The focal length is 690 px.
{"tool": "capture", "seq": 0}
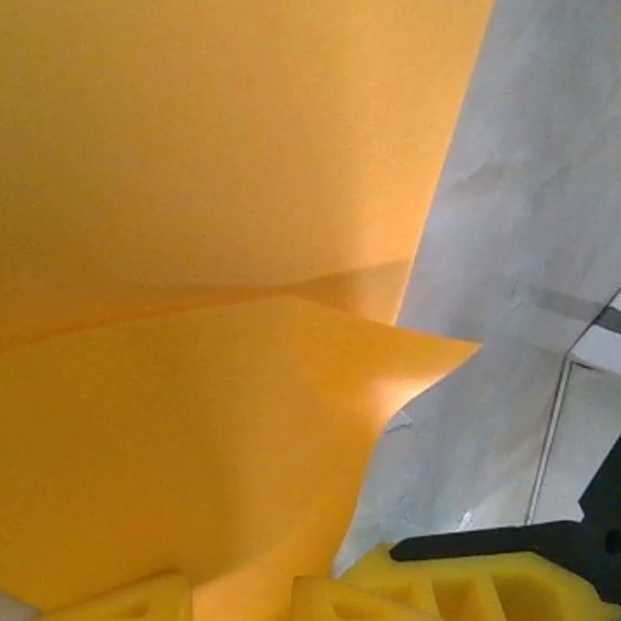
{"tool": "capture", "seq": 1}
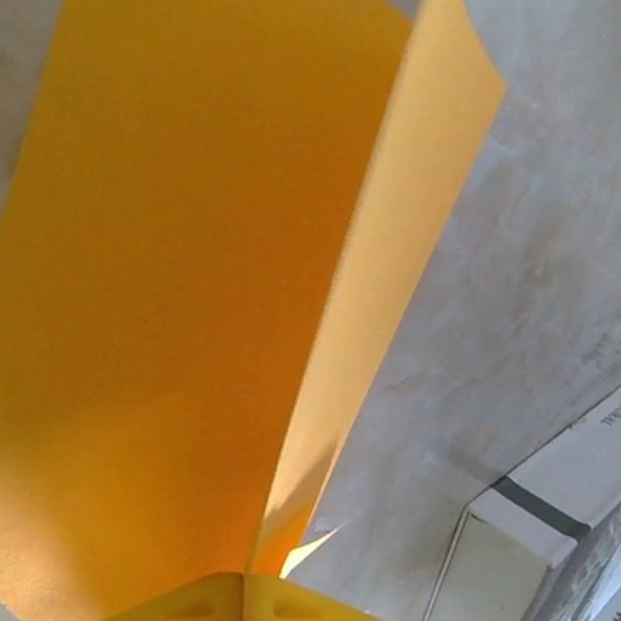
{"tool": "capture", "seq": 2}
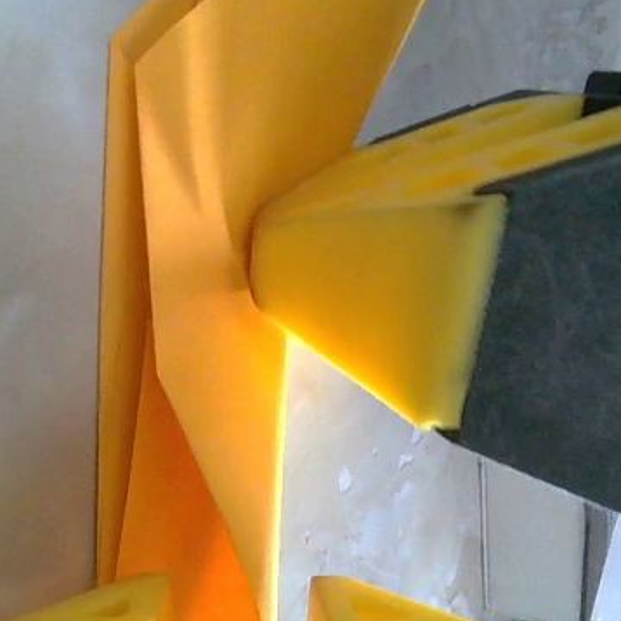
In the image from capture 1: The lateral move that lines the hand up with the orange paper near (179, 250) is 0.4 in left.
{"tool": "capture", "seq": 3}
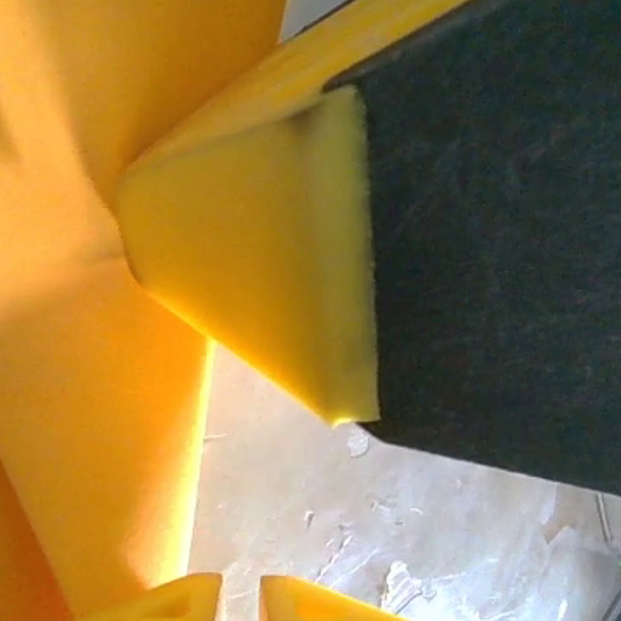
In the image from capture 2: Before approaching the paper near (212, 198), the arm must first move 0.2 in left and 1.9 in up.
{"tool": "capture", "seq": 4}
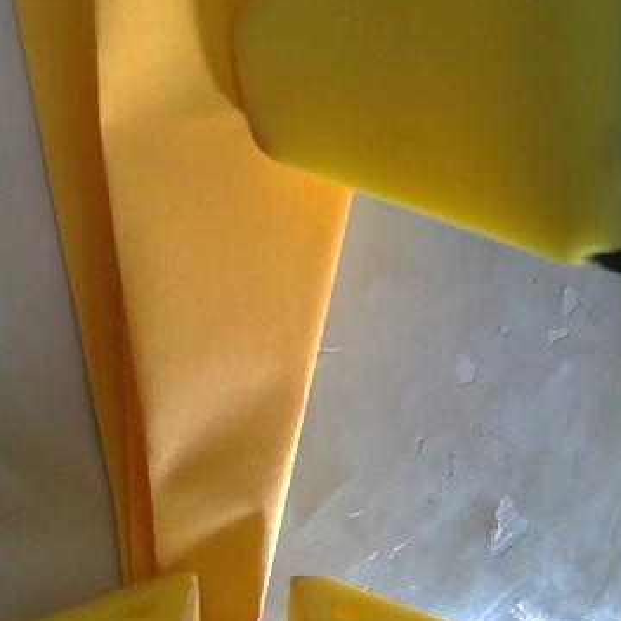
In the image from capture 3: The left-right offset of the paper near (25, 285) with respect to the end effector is 1.1 in left.
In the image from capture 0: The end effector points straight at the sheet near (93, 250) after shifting 0.6 in left and 2.1 in up.
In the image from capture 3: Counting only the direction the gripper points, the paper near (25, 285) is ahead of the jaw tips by 0.4 in.
